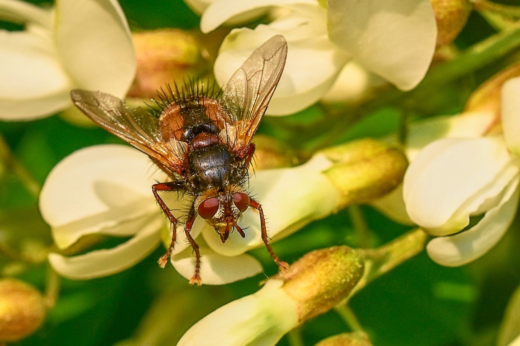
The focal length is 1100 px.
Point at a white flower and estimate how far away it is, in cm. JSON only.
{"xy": [139, 217], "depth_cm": 6.2}
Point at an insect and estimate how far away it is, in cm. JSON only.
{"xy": [202, 143], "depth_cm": 5.8}
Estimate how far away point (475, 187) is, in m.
0.058
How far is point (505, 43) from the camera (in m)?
0.064
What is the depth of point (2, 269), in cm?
6.9
